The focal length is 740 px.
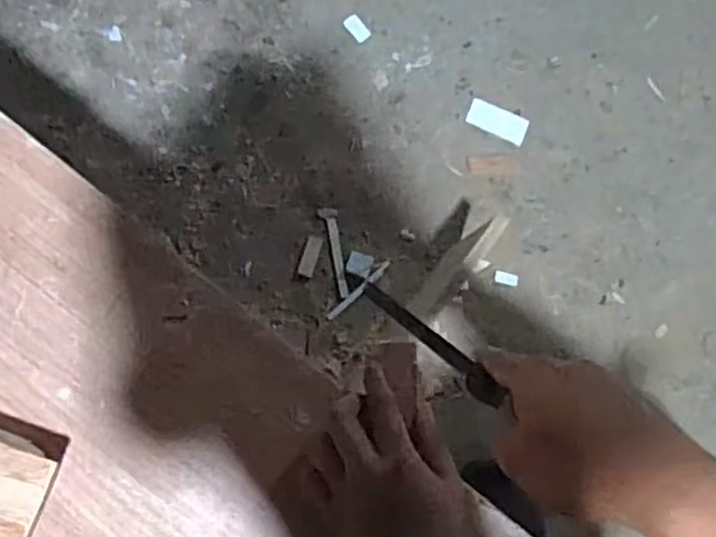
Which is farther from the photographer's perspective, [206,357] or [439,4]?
[439,4]

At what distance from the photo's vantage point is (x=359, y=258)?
1299 millimetres

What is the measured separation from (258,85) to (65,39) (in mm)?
347

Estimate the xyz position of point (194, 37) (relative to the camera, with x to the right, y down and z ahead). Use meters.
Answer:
(-0.295, -0.417, 1.334)

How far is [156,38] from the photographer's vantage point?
1325 mm

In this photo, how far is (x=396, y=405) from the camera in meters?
0.518

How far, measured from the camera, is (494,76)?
1351 millimetres

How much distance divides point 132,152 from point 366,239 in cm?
43.4

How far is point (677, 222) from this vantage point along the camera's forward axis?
4.518ft

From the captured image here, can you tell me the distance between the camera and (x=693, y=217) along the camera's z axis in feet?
4.516

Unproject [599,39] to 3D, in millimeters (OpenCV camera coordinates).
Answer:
(445, -422, 1364)

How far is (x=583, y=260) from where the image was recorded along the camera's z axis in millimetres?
1335

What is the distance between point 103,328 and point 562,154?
1.002 meters

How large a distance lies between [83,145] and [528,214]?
789 mm

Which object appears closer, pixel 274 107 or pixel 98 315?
pixel 98 315

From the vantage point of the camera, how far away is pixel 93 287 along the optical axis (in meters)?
0.550

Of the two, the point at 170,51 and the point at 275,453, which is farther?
the point at 170,51

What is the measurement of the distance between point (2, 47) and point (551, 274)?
1.051 m

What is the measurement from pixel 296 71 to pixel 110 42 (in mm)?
332

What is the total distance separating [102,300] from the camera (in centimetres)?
55.0

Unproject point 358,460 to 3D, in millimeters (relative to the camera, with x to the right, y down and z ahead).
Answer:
(0, 130, 502)
